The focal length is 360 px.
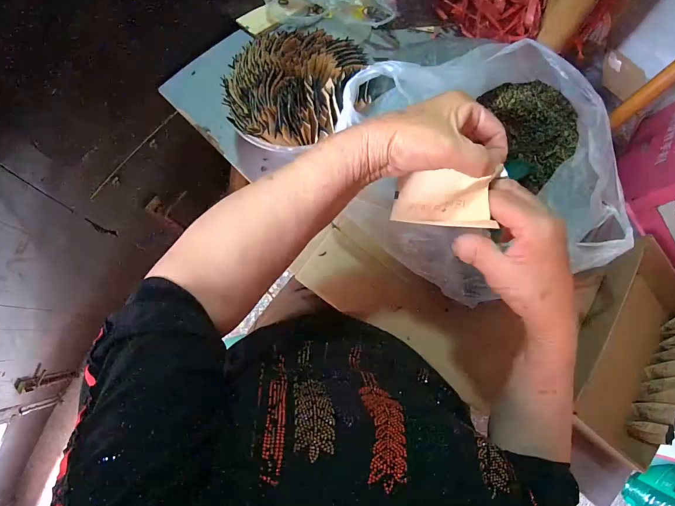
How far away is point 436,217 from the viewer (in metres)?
0.281

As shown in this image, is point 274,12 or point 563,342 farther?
point 274,12

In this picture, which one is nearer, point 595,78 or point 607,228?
point 607,228

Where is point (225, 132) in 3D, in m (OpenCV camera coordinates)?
(-0.151, -0.160, 0.442)

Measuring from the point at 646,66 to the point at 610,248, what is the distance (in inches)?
34.62

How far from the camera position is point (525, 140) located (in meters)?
0.414

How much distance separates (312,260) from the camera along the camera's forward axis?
0.428 m

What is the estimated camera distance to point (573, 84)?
342 millimetres

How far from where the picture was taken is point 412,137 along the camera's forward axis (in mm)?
228

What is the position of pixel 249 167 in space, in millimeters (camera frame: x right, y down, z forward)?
(-114, -112, 447)

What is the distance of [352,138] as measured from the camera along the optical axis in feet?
0.799

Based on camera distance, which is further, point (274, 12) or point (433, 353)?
point (274, 12)

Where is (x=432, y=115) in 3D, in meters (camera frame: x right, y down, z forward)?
(0.064, -0.097, 0.232)

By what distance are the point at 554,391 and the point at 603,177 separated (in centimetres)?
26.6

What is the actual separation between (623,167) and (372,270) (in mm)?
696

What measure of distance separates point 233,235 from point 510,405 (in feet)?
0.901

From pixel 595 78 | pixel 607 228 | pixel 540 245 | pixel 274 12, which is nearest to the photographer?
pixel 540 245

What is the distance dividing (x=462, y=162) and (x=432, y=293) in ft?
0.795

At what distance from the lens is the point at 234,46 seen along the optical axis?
46.2 centimetres

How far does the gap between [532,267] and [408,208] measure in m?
0.126

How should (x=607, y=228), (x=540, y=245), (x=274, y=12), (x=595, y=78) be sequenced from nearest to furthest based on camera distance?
(x=540, y=245) → (x=607, y=228) → (x=274, y=12) → (x=595, y=78)

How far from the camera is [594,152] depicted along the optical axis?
0.330 meters

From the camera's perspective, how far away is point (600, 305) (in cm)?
45.8
